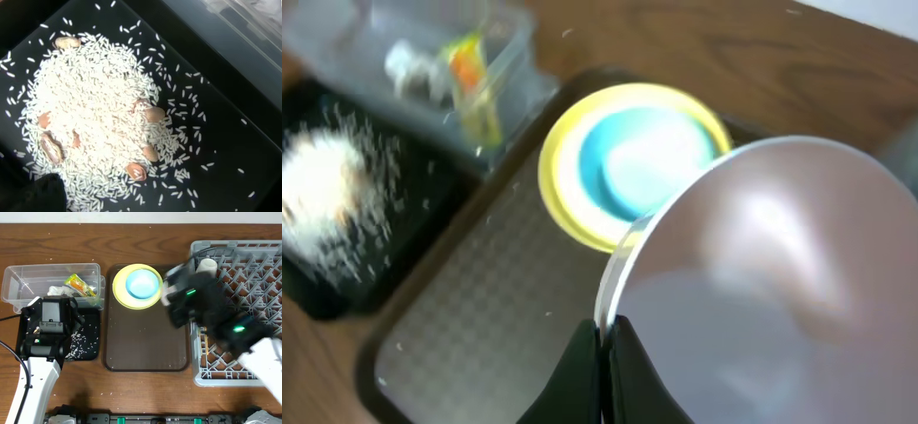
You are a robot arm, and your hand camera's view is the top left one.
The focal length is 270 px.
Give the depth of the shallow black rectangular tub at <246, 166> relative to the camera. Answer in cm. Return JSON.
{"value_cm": 23.4}

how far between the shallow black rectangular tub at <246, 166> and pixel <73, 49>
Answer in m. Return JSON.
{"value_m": 0.184}

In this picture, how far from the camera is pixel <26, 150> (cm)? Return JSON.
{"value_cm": 23.6}

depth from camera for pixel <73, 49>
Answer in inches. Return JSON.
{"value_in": 9.7}

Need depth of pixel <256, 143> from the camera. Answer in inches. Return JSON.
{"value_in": 9.3}

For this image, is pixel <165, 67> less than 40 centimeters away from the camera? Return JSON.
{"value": true}

